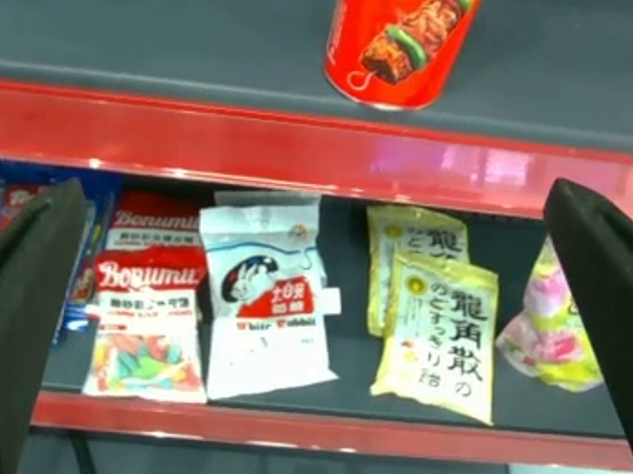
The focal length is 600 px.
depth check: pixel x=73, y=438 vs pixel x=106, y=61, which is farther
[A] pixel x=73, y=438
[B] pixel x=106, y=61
A
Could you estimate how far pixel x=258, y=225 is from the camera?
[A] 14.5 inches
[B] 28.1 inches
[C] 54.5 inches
B
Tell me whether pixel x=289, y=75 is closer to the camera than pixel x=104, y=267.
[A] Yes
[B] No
A
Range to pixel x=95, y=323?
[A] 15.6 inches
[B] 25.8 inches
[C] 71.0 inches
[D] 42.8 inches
B
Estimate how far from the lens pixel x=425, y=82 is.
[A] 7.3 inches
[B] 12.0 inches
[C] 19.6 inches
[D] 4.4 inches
B
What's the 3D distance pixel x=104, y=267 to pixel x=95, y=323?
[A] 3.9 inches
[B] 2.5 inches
B
